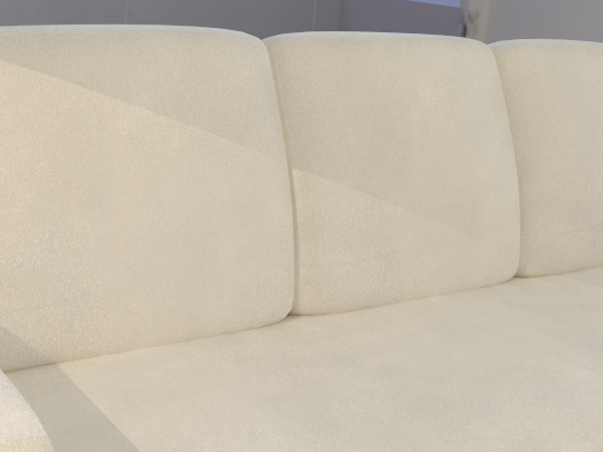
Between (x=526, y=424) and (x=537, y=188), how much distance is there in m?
0.76

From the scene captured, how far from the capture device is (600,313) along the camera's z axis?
1.88 m

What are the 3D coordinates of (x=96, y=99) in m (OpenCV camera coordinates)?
(-0.31, -0.19, 1.49)

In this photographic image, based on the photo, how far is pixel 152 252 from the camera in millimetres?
1525

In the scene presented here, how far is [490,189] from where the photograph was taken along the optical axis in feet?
6.43

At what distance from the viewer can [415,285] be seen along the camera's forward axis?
1855 millimetres

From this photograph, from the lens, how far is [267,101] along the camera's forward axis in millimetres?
1693

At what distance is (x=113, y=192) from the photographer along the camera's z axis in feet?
4.89

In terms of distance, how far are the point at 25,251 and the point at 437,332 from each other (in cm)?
70

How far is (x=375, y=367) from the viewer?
156 centimetres

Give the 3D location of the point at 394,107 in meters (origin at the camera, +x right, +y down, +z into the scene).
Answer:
(0.17, -0.22, 1.83)

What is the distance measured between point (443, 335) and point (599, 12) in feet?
11.6

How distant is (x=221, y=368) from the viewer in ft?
4.86

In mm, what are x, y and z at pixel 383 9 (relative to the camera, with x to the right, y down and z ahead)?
(420, -1109, 5002)

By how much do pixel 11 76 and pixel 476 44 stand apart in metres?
0.99

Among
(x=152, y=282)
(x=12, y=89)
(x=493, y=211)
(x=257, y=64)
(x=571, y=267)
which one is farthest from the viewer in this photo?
(x=571, y=267)

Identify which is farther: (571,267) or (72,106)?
(571,267)

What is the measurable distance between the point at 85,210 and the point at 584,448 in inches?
30.9

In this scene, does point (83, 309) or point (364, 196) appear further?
point (364, 196)

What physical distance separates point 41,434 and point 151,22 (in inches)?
140

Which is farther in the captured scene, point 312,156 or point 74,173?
point 312,156

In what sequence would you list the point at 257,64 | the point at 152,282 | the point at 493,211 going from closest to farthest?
the point at 152,282 < the point at 257,64 < the point at 493,211

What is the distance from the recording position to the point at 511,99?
207cm
